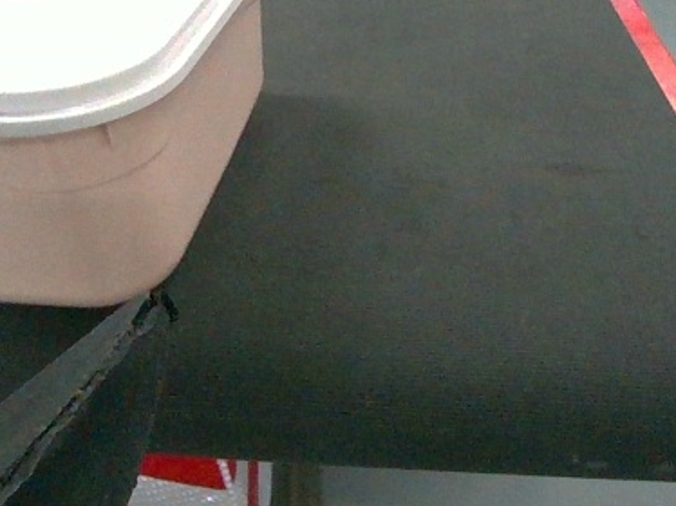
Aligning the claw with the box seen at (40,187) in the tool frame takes 18 centimetres to the left and 11 centimetres down.
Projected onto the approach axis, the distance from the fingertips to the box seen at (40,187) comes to 20 centimetres.
